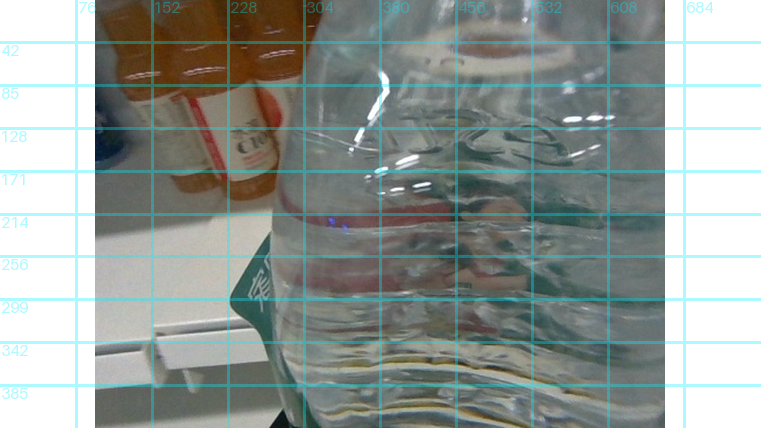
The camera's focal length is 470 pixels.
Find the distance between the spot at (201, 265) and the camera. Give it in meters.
0.385 m
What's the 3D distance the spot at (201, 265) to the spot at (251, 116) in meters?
0.137 m
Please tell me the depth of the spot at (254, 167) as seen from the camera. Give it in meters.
0.440 m
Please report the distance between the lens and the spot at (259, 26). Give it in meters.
0.395 m
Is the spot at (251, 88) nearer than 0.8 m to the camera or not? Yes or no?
yes
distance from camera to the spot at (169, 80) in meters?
0.434 m
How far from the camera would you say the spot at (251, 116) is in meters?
0.421 m
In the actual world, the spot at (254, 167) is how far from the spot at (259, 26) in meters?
0.123 m
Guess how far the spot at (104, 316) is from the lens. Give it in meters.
0.370 m
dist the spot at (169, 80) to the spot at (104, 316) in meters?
0.212 m
